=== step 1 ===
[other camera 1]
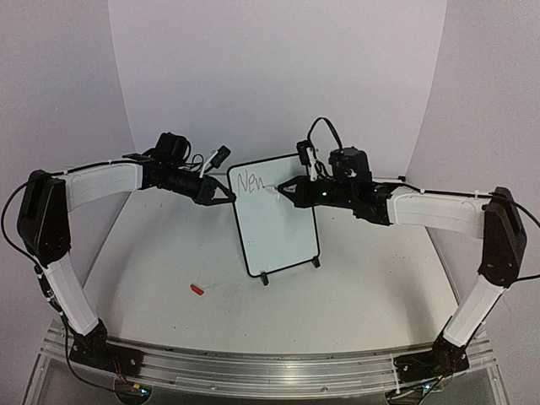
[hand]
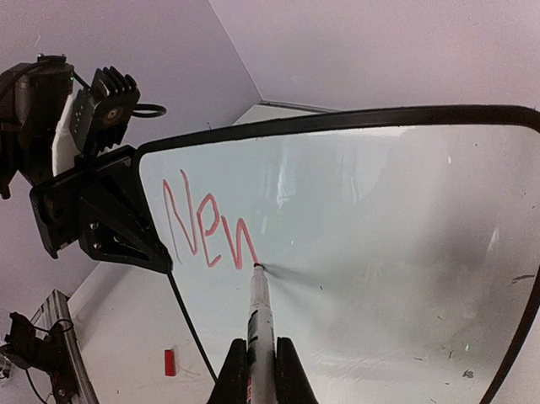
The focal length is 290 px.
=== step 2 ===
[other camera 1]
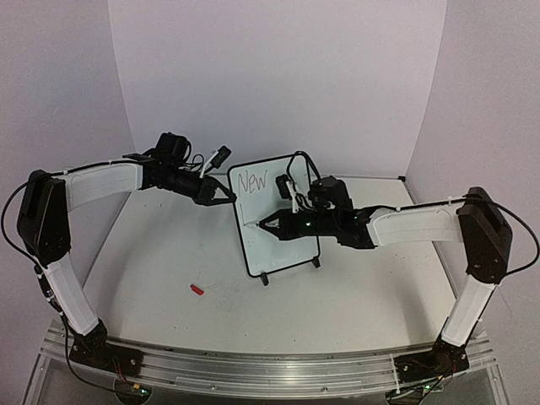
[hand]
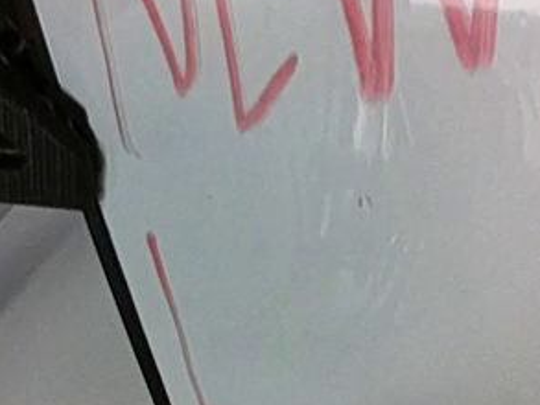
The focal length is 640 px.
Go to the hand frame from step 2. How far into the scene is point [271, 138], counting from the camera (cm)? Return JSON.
{"value_cm": 9.6}
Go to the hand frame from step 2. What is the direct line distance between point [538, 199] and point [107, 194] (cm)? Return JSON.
{"value_cm": 8.3}
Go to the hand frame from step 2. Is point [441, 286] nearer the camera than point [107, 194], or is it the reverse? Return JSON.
{"value": "point [441, 286]"}
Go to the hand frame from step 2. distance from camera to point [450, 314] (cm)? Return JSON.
{"value_cm": 9.0}
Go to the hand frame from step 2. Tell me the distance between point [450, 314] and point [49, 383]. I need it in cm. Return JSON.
{"value_cm": 38.1}
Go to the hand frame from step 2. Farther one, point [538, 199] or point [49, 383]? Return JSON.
{"value": "point [49, 383]"}
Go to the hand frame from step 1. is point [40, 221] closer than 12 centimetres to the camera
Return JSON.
{"value": false}
